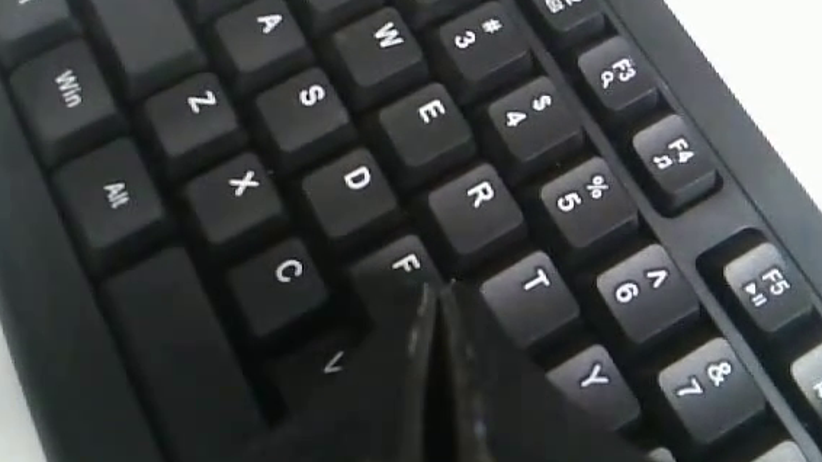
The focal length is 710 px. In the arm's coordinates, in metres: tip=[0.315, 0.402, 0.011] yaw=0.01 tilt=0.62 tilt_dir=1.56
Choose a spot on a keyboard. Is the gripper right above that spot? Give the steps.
Keyboard: at (275, 80)
Going straight down, the gripper lands at: (435, 373)
Error right in the image ≈ -0.031 m
Error up in the image ≈ 0.054 m
Image right, in the arm's axes = (cos(yaw), sin(yaw)) = (cos(0.01), sin(0.01)) = (1.000, 0.010)
Image up, in the arm's axes = (-sin(yaw), cos(yaw)) = (-0.010, 1.000)
Move = error right × image right + error up × image up = -0.031 × (1.000, 0.010) + 0.054 × (-0.010, 1.000) = (-0.032, 0.054) m
Target = tip + move = (0.315, 0.402) + (-0.032, 0.054) = (0.283, 0.456) m
Length of the move = √((-0.032)² + 0.054²) = 0.063 m
Lined up (within 0.02 m)? 0.063 ≥ 0.02, so no
